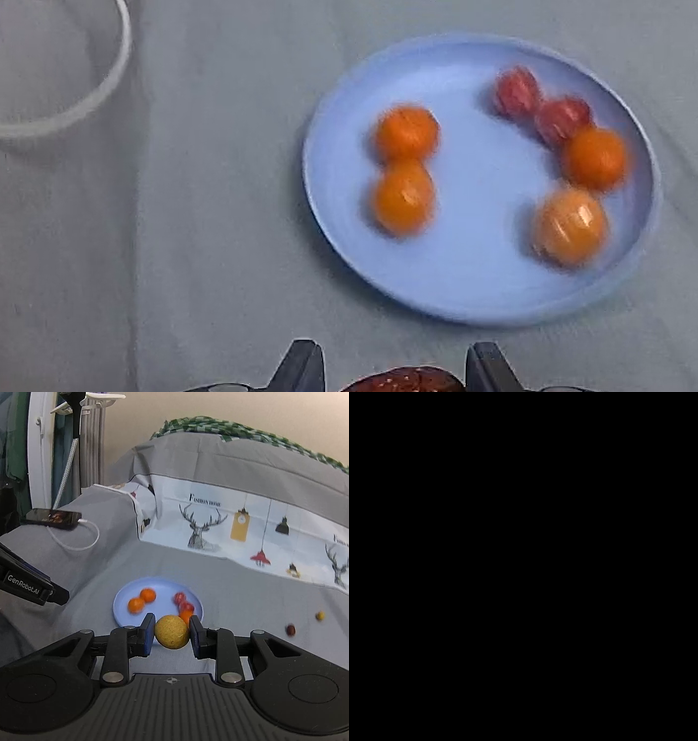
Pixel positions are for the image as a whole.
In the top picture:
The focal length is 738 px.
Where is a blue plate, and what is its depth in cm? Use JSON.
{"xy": [342, 155], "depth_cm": 41.4}
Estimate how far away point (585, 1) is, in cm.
51.0
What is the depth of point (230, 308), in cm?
37.0
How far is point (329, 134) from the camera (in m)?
0.415
